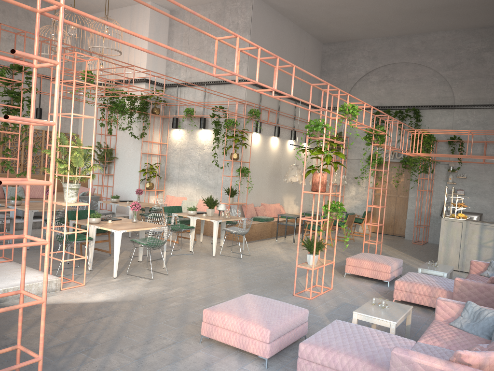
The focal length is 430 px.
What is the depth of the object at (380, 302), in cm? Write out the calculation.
Edge pixels: (371, 301), (388, 305)
Actual size ≈ 22.2 cm
Apparent size = √((388 − 371)² + (305 − 301)²) = 17 px
Depth = focal length × actual size / apparent size = 430 × 22.2 / 17 = 561.5 cm
